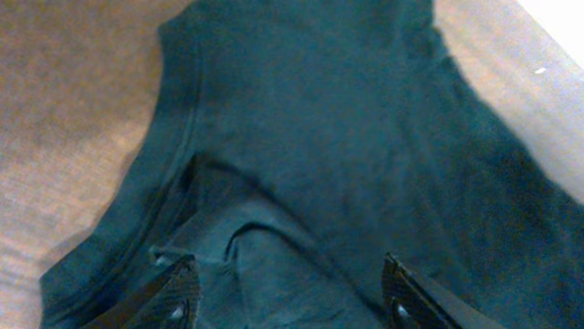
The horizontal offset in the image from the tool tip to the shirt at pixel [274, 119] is 1.1cm left.
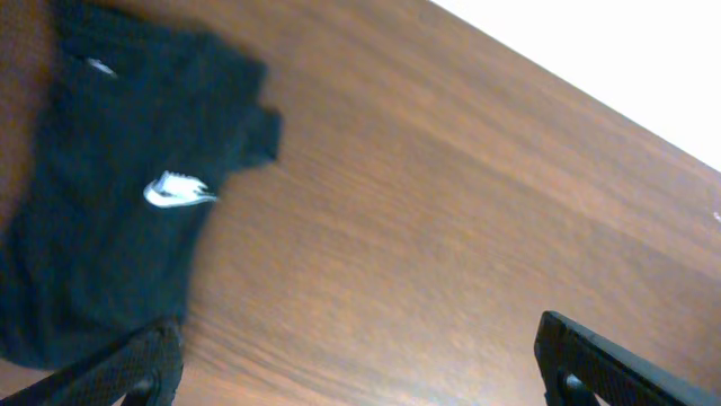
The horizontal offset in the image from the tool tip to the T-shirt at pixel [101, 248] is 20.0cm left.
